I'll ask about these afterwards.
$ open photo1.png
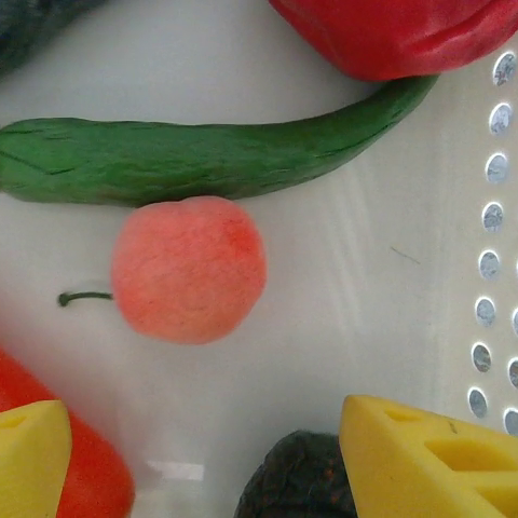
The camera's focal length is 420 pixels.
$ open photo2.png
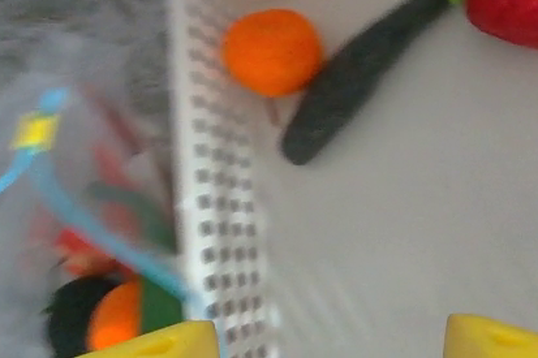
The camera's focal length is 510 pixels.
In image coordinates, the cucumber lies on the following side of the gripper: right.
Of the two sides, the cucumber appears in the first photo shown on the left.
